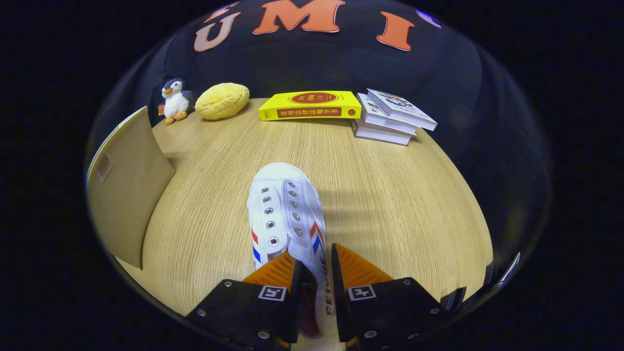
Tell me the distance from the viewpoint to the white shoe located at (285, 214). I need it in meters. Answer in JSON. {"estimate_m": 0.131}
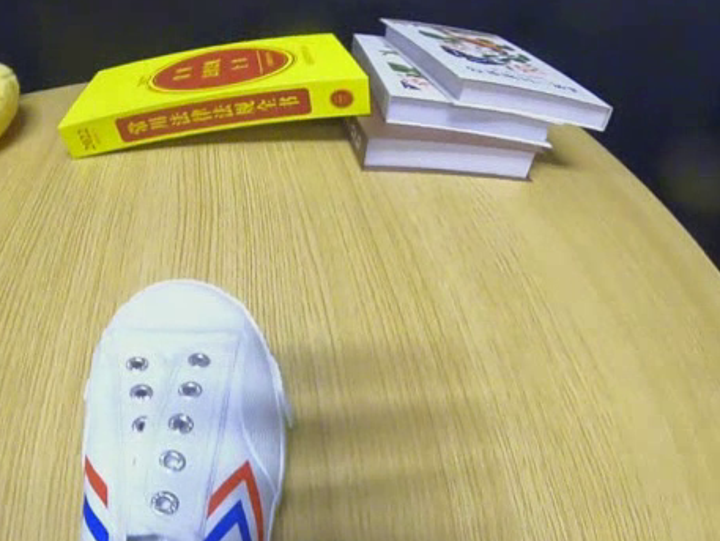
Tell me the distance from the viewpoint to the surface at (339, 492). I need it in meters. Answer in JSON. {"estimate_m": 0.202}
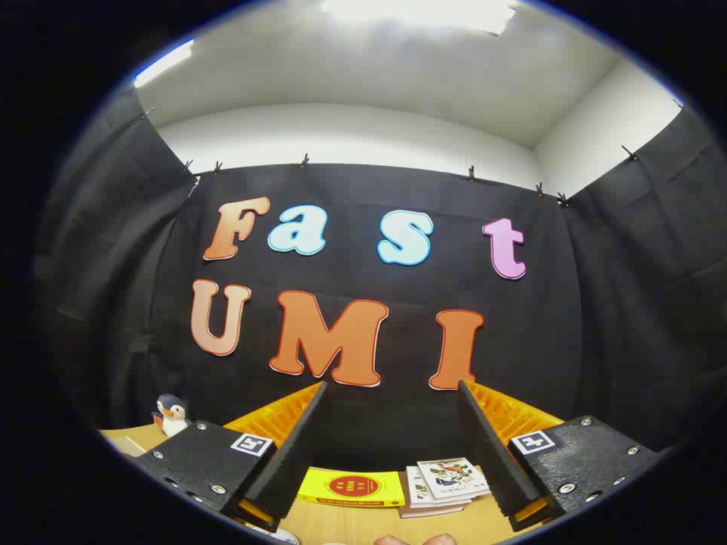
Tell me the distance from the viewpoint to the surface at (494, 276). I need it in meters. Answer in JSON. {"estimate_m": 0.811}
